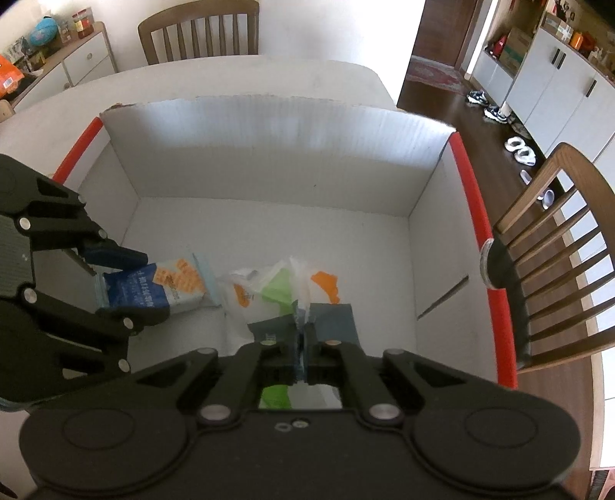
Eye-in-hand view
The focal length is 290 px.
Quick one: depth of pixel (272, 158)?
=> About 21.7 cm
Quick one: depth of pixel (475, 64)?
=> About 188.6 cm
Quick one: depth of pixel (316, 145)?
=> About 20.2 cm
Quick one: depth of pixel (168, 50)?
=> About 80.1 cm
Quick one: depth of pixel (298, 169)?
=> About 22.6 cm
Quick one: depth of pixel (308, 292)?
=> About 15.5 cm
